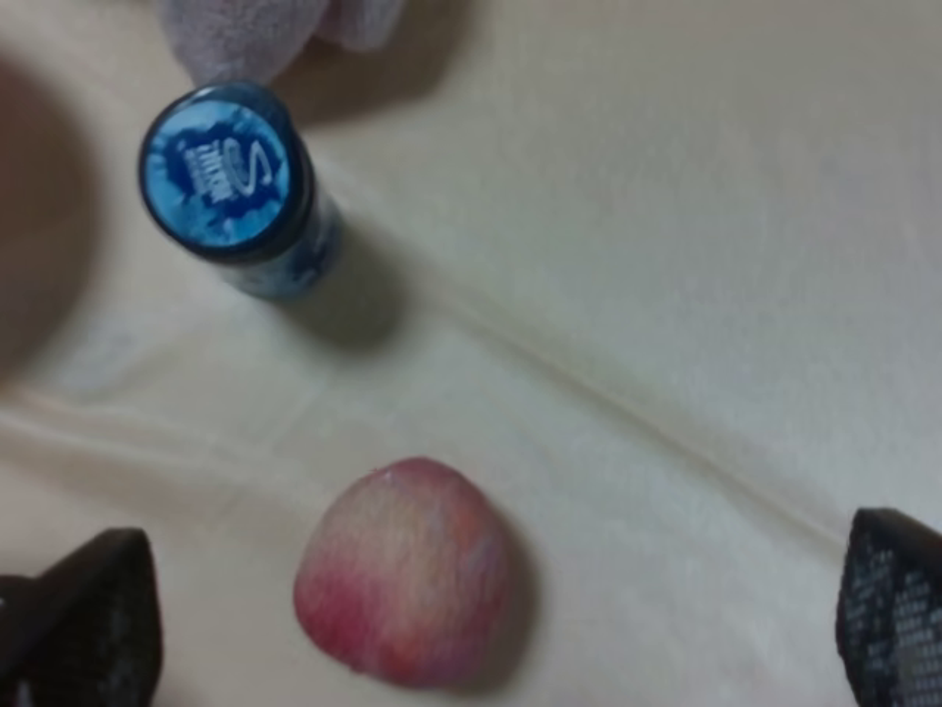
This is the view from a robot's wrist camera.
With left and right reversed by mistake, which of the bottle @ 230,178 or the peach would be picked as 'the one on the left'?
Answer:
The peach
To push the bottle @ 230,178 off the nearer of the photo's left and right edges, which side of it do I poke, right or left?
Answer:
Right
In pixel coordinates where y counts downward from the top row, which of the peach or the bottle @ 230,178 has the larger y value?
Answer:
The peach
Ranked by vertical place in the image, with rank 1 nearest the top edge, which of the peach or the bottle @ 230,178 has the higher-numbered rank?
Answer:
The peach
